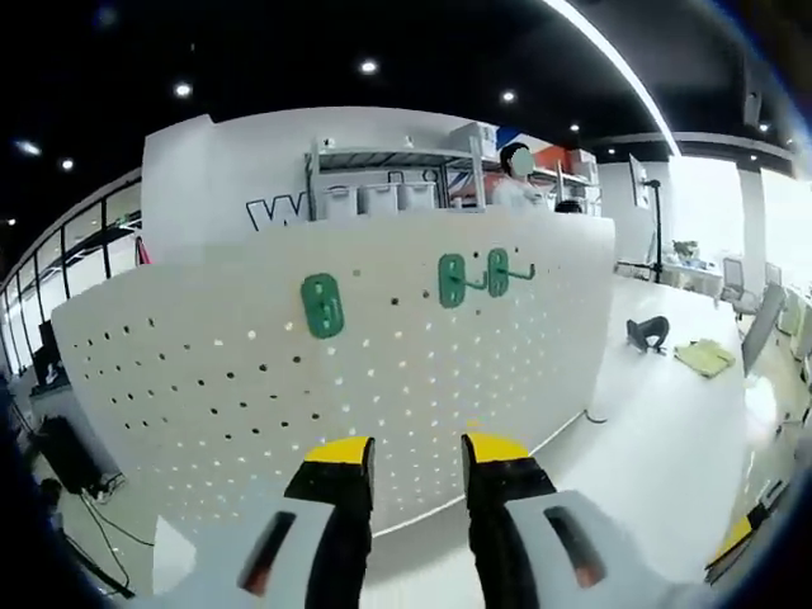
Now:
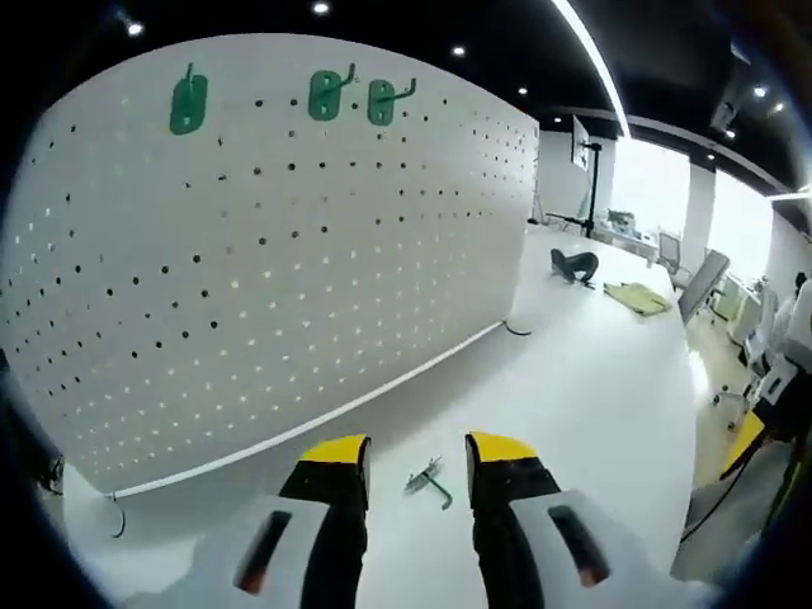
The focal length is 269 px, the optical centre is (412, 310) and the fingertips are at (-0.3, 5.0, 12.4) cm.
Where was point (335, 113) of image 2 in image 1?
[462, 297]
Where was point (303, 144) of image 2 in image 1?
[434, 329]
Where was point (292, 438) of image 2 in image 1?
[390, 529]
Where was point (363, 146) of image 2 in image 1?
[483, 318]
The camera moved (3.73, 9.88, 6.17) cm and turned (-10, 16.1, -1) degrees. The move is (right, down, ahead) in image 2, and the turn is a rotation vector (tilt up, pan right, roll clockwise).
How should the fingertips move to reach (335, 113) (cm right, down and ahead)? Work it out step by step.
In image 1: (462, 297)
Lens distortion: too large to triangulate
Depth ≈ 15.7 cm
Right of the camera ≈ -5.9 cm
Down from the camera ≈ -14.9 cm
Offset = (right, down, depth) - fingertips = (-5.9, -14.9, 15.7) - (-0.3, 5.0, 12.4) = (-5.6, -19.9, 3.3) cm
Between the fingers? no
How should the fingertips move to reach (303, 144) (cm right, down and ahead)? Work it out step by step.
In image 1: (434, 329)
Lens distortion: too large to triangulate
Depth ≈ 15.4 cm
Right of the camera ≈ -7.8 cm
Down from the camera ≈ -12.0 cm
Offset = (right, down, depth) - fingertips = (-7.8, -12.0, 15.4) - (-0.3, 5.0, 12.4) = (-7.5, -17.0, 3.0) cm
Between the fingers? no
